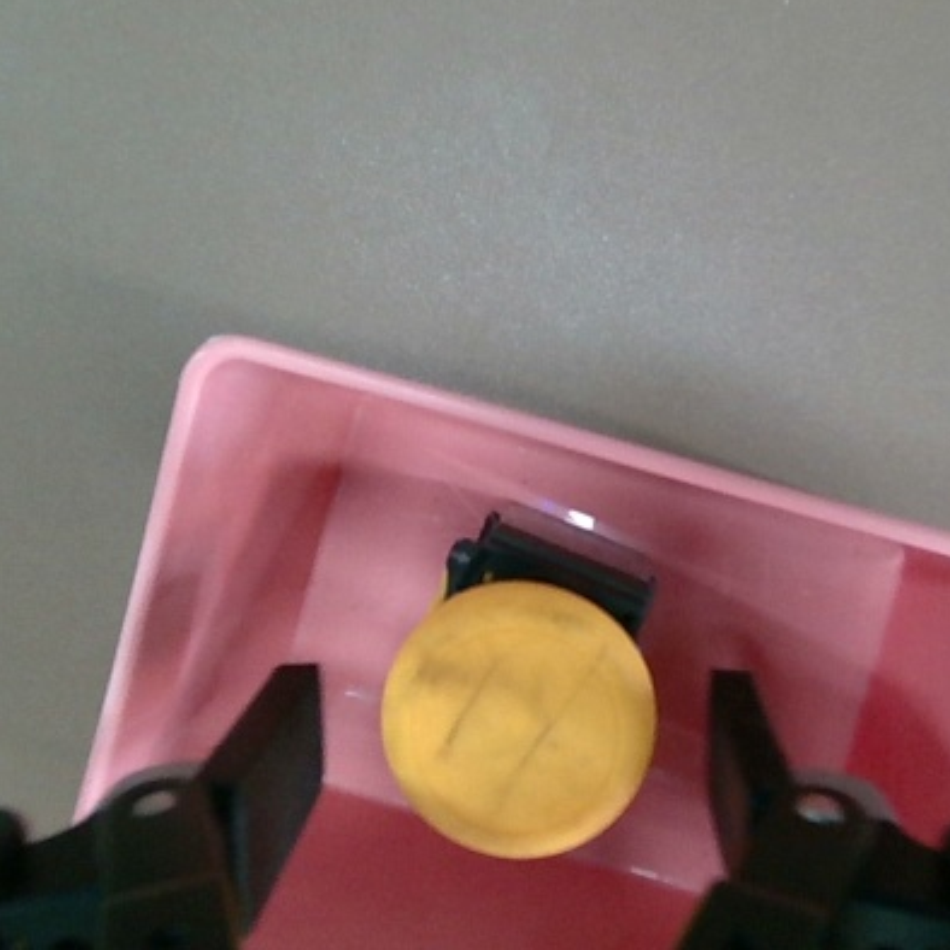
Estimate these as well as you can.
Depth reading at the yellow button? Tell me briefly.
Roughly 126 millimeters from the viewpoint.
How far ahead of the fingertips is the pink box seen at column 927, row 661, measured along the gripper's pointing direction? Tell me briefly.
Roughly 22 millimeters ahead of the tips.
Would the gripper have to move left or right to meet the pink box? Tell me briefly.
Right, I think.
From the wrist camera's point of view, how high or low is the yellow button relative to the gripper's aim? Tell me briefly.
Jog 20 millimeters up.
